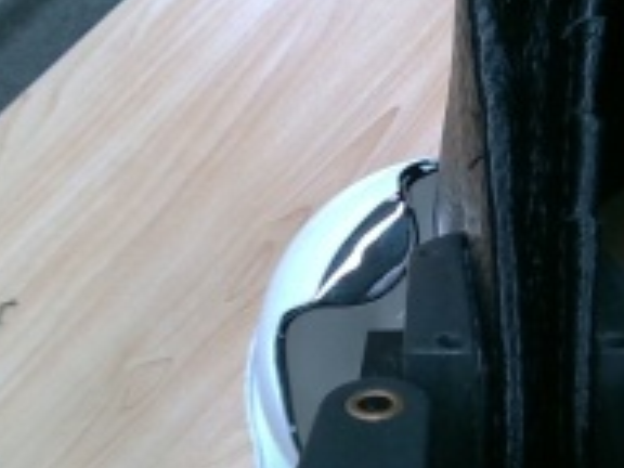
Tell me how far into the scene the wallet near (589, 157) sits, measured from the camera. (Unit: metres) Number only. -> 0.078
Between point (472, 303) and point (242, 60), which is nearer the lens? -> point (472, 303)
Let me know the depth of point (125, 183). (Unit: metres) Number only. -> 0.398
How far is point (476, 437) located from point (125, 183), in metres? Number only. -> 0.343
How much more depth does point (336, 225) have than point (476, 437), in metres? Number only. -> 0.148
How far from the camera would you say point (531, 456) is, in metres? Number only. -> 0.076
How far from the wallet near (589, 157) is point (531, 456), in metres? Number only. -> 0.035
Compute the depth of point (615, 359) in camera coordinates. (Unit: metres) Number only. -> 0.075
